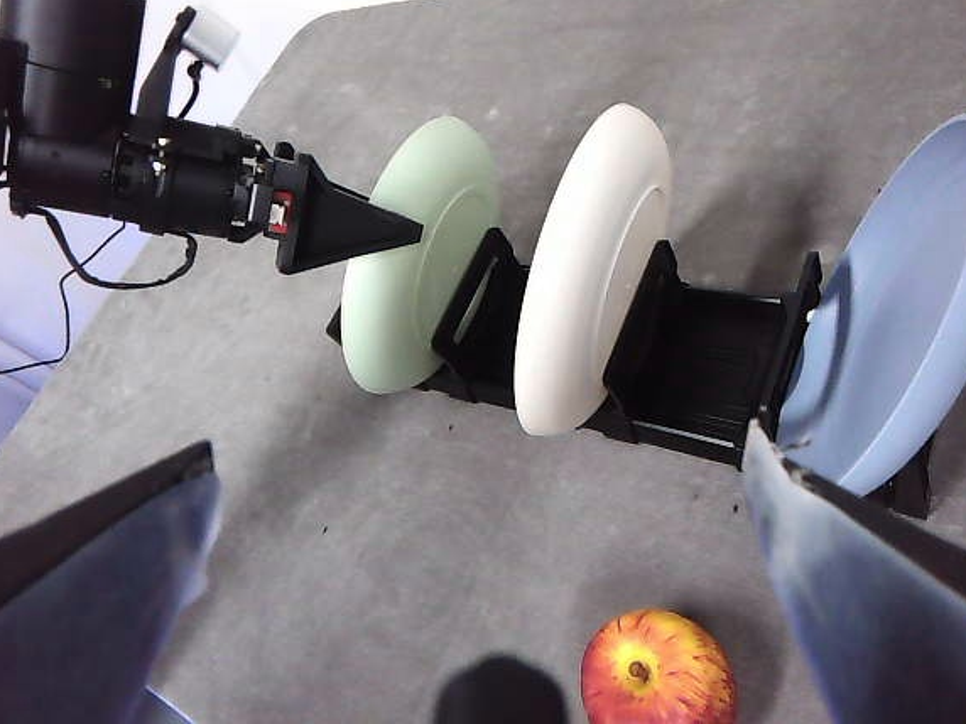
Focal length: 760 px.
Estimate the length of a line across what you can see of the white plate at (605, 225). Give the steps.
Physical size ~ 18.3 cm
Edge pixels: (530, 433), (645, 116)
Apparent size = sqrt((645 - 530)**2 + (433 - 116)**2) = 337 px
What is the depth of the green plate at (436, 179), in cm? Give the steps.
Physical size ~ 18.3 cm
Edge pixels: (362, 387), (468, 125)
Apparent size = sqrt((468 - 362)**2 + (387 - 125)**2) = 283 px
Distance from the camera = focal length * physical size / apparent size = 760 * 18.3 / 283 = 49.1 cm
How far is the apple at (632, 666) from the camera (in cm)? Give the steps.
Physical size ~ 7.0 cm
Edge pixels: (581, 666), (728, 666)
Apparent size = 728 - 581 = 147 px
Distance from the camera = focal length * physical size / apparent size = 760 * 7.0 / 147 = 36.2 cm
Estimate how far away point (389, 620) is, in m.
0.507
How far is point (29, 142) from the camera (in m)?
0.360
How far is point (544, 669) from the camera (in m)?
0.445
